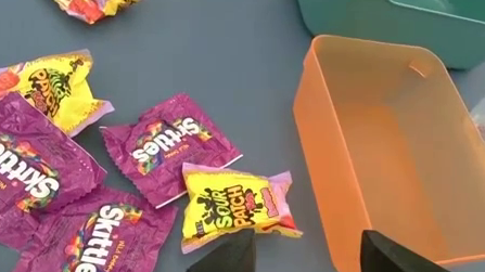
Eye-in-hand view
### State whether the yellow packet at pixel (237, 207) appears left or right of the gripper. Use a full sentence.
To grasp the yellow packet at pixel (237, 207), the jaws have to slide left.

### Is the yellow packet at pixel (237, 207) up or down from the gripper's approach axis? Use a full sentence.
For pointing at the yellow packet at pixel (237, 207), the required vertical shift in the gripper's own frame is down.

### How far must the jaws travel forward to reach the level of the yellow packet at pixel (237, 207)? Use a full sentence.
Along where the gripper points, the separation between its tips and the yellow packet at pixel (237, 207) is 4.4 in.

